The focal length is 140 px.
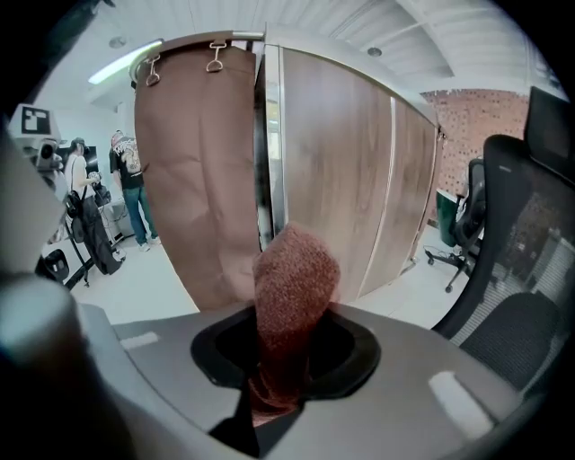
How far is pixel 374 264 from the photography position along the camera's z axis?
49.2 cm

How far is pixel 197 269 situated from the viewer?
1.004ft

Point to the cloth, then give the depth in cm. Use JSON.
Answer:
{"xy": [294, 286], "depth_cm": 6.6}

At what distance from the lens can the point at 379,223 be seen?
39.8 centimetres

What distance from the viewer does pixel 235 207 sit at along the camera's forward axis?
278 millimetres

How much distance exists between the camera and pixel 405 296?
705 millimetres

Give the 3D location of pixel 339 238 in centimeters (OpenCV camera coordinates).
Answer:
(13.6, 2.1, 36.0)

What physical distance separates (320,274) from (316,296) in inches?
0.45

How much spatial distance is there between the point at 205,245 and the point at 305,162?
0.970 ft

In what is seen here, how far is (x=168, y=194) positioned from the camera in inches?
8.52

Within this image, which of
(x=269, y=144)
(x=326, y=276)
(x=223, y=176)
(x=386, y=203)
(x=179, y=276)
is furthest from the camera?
(x=386, y=203)

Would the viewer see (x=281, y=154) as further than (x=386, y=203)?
No

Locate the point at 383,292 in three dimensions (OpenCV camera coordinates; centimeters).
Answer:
(63.5, 41.8, 76.8)

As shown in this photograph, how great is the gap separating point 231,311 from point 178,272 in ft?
1.06

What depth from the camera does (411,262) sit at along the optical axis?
0.77m

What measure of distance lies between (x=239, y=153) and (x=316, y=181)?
6.52 inches

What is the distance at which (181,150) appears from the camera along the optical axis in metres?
0.19

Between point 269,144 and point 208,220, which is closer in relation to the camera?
point 269,144
